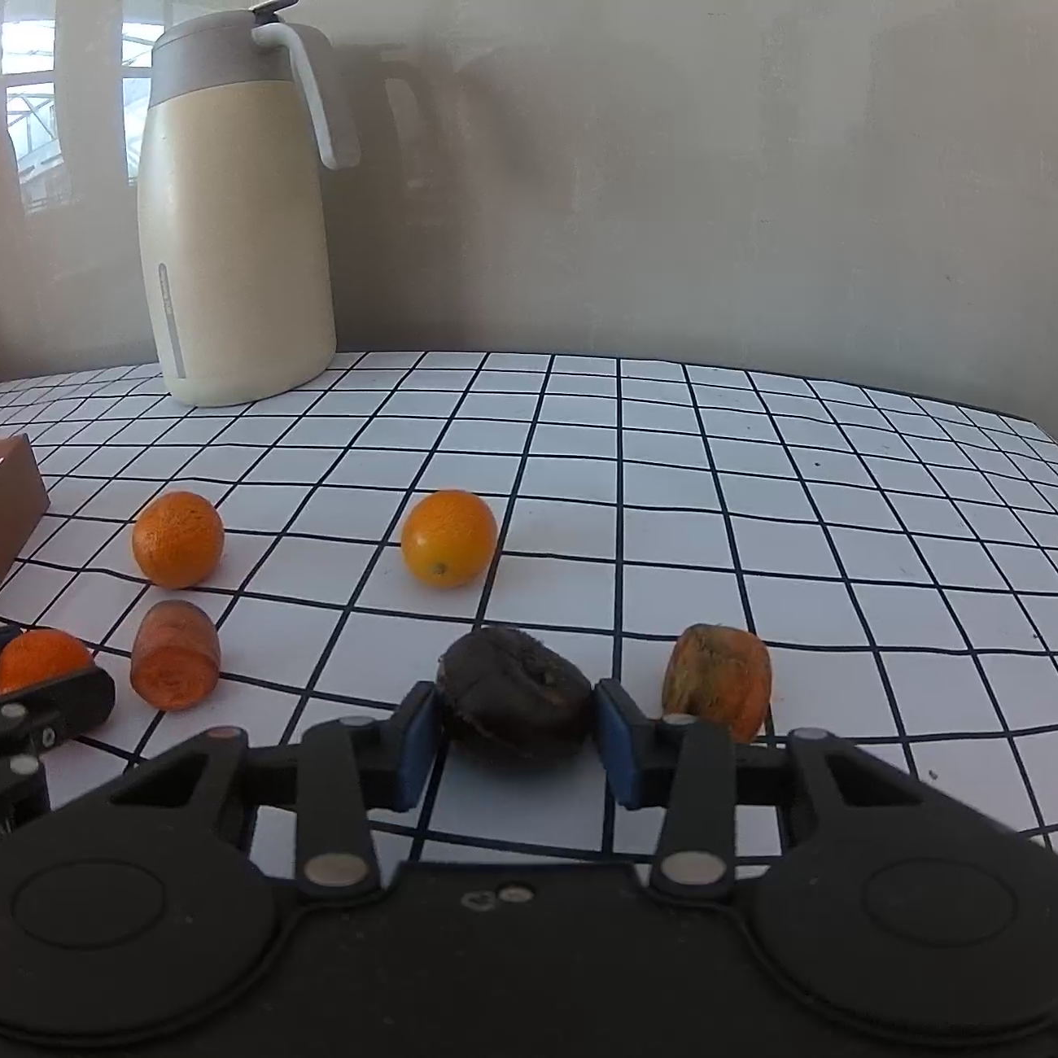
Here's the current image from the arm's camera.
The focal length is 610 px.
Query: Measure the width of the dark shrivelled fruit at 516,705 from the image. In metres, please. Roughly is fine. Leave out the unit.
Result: 0.04
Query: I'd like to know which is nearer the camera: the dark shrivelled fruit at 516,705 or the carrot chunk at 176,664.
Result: dark shrivelled fruit
